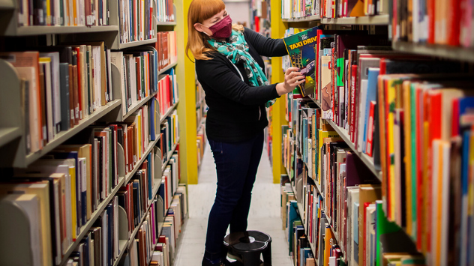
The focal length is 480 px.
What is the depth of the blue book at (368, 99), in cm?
129.4
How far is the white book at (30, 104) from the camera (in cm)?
122.7
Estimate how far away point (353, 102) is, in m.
1.551
